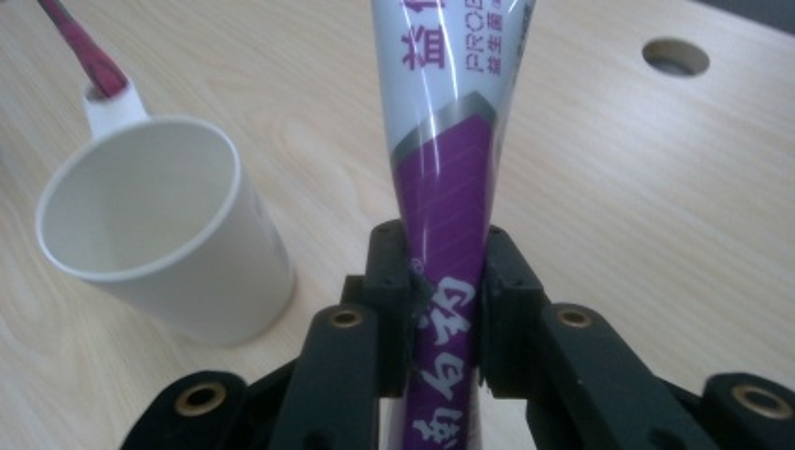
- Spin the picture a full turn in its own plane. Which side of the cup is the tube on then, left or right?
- Right.
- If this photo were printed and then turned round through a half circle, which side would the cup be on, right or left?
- Right.
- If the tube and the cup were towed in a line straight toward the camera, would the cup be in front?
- No.
